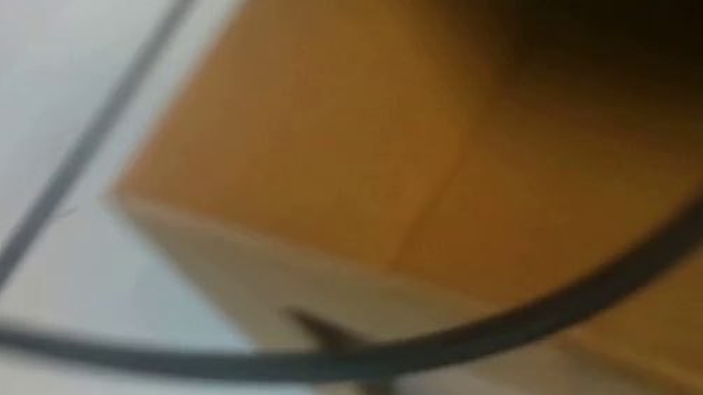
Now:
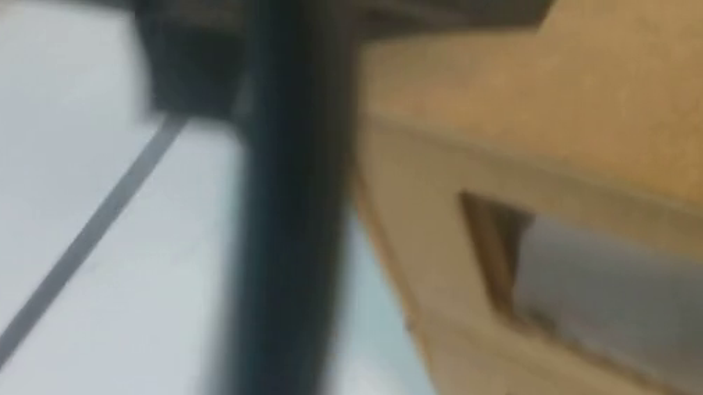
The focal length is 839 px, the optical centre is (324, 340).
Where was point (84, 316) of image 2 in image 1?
[71, 271]
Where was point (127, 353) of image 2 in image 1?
[121, 303]
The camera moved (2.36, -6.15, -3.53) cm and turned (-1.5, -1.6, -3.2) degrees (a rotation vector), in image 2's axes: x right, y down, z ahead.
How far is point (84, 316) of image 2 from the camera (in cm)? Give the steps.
Same point in image 1: (71, 271)
Lens distortion: small
With the camera's turn undone = (71, 271) rotated by (1.5, 1.6, 3.2) degrees = (101, 236)
Shift in y = 236 − 316 = -80 px
Pixels from centre = 236 − 340 = -104 px
Depth = (focal length × move down − pixels from centre × move ahead) / shift = (839 × (-6.15) − (-104) × (-3.53)) / (-80) = (-5159.85 − 367.12) / (-80) = -5526.97 / (-80) = 69.1 cm
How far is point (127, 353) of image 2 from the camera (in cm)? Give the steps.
Same point in image 1: (121, 303)
Lens distortion: small
With the camera's turn undone = (121, 303) rotated by (1.5, 1.6, 3.2) degrees = (148, 271)
Shift in y = 271 − 353 = -82 px
Pixels from centre = 271 − 340 = -69 px
Depth = (focal length × move down − pixels from centre × move ahead) / shift = (839 × (-6.15) − (-69) × (-3.53)) / (-82) = (-5159.85 − 243.57) / (-82) = -5403.42 / (-82) = 65.9 cm
